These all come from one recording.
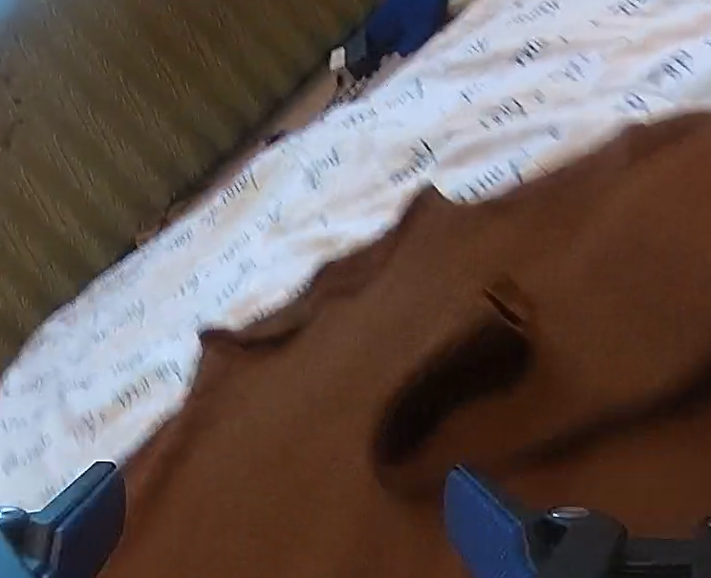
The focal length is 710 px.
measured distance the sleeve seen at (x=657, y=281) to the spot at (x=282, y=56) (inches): 46.7
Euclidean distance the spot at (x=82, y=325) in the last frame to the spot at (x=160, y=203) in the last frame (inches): 21.6
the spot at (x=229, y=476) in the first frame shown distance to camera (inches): 12.1
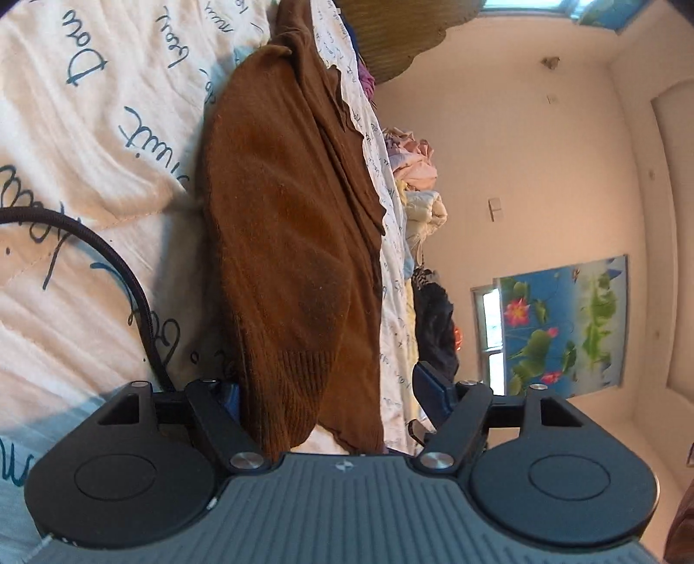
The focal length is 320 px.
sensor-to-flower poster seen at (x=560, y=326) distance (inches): 87.6
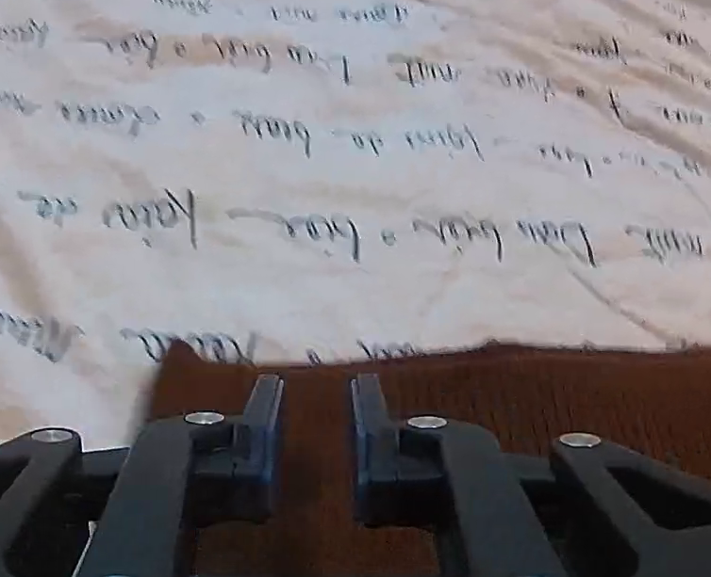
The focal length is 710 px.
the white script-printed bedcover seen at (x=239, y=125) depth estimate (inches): 12.1
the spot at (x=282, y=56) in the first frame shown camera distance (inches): 50.5
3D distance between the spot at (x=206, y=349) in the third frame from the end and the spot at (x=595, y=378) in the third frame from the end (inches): 10.1
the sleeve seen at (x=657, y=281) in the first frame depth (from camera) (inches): 7.8
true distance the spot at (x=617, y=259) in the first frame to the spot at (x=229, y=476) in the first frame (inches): 7.5
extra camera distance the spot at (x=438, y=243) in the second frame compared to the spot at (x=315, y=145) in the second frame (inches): 80.5
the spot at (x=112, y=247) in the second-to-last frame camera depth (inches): 3.5
